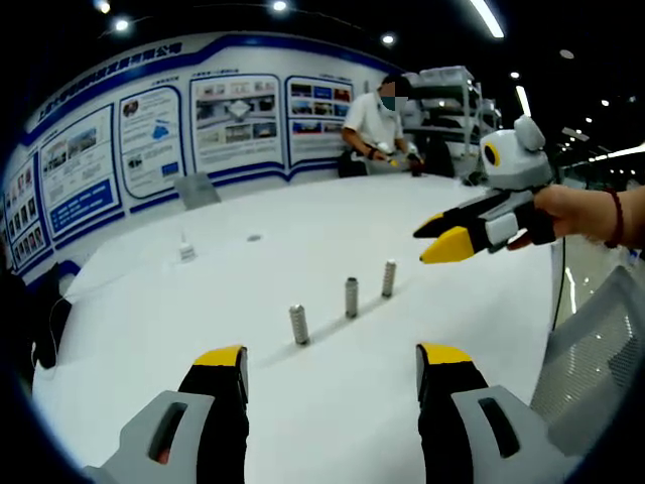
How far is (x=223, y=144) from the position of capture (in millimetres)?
1753

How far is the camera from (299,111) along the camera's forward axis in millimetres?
2046

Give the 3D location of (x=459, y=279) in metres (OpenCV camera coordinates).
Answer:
(0.228, 0.057, 0.318)

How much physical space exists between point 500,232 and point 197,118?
227.4 cm

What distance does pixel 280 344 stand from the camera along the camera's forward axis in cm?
22.9

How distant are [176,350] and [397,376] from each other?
0.882 feet

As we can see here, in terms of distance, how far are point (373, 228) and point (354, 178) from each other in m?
0.847

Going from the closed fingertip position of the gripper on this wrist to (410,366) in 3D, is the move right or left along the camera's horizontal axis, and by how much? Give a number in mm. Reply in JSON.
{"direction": "right", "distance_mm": 85}

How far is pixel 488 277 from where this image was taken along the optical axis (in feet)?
1.020

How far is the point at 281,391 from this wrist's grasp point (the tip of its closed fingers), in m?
0.112

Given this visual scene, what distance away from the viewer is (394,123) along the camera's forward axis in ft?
4.649

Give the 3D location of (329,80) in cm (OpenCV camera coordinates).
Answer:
(1.7, -204.8, 203.8)

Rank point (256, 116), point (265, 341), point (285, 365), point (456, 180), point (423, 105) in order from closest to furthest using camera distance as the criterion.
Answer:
point (285, 365), point (265, 341), point (456, 180), point (256, 116), point (423, 105)

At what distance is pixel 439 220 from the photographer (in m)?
0.234

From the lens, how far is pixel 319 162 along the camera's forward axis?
2.464m

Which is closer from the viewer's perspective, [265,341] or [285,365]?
[285,365]

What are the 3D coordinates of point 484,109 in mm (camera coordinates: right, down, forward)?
(2398, -2108, 2084)

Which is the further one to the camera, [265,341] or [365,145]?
[365,145]

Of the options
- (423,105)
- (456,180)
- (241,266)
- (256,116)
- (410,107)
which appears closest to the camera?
(241,266)

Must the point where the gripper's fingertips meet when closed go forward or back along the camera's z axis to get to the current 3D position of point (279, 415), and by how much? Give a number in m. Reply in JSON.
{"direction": "forward", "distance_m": 0.032}

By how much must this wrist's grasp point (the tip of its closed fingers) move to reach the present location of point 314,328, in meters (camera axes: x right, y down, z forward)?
(-0.019, 0.043, 0.137)

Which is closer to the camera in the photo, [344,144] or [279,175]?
[279,175]

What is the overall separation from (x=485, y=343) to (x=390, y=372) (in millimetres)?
132

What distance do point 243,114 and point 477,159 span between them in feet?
8.499

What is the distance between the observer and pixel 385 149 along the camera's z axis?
135.5 cm

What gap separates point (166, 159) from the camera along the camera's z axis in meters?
1.468

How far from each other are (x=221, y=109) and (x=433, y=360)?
2.313 m
